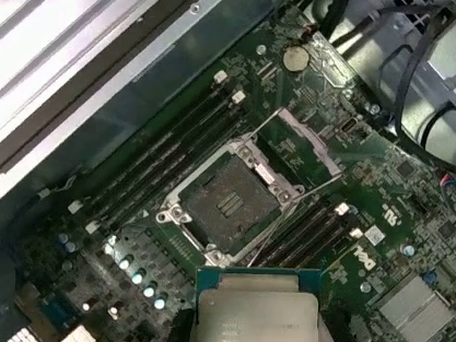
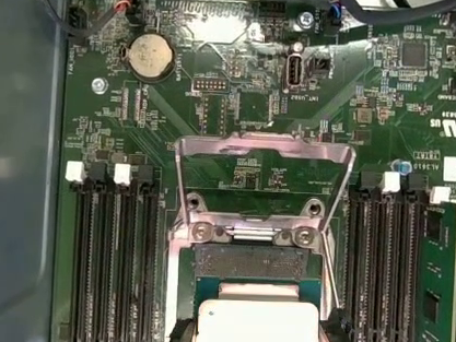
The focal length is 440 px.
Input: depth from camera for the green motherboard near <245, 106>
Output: about 0.201 m
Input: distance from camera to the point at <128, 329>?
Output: about 0.200 m
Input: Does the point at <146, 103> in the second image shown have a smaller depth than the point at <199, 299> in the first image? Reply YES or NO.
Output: NO
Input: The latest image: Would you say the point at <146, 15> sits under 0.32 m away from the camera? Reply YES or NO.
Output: YES
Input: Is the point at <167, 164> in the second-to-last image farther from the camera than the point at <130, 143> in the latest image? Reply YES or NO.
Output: YES
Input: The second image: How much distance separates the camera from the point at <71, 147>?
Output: about 0.202 m
